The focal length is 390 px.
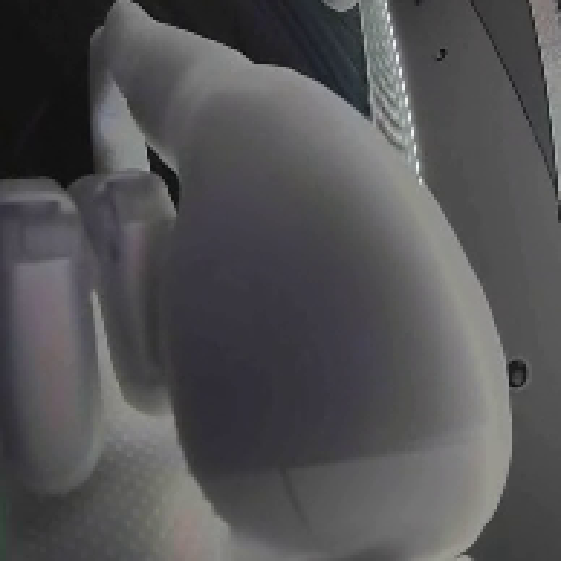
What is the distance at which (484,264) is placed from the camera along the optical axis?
4.795 feet

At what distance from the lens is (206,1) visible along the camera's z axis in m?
1.010

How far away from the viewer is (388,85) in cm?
204.9

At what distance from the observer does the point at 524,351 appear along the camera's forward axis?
1271 millimetres

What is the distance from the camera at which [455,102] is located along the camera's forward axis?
174.4cm

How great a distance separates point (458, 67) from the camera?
1.790 m

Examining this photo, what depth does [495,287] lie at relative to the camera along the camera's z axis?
1.406 meters

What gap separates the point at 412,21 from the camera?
210.3 centimetres
